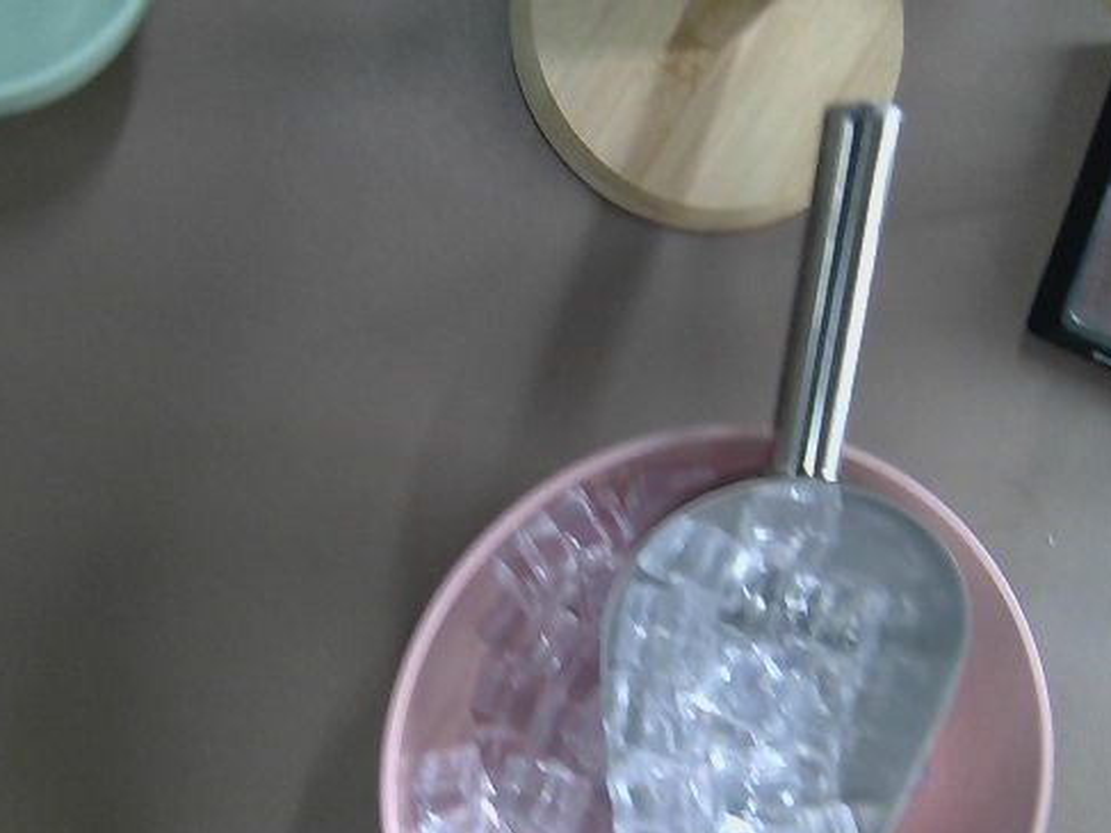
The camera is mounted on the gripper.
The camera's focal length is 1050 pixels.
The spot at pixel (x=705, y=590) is 8.8 centimeters above the table.
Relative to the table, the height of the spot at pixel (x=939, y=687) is 10.2 centimeters.
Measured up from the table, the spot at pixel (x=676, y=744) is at 8.8 centimeters.
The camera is 37.8 centimeters above the table.
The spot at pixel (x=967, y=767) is 6.9 centimeters above the table.
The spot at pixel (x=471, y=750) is 4.2 centimeters above the table.
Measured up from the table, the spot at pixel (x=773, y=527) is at 9.1 centimeters.
